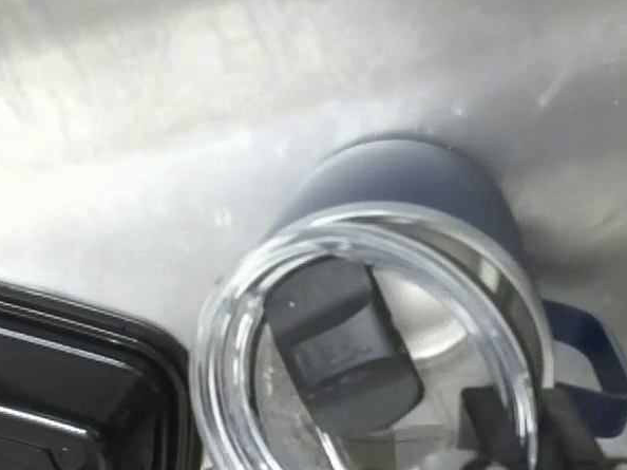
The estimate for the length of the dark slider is five centimetres.
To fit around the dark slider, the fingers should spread three centimetres.
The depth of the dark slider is nineteen centimetres.
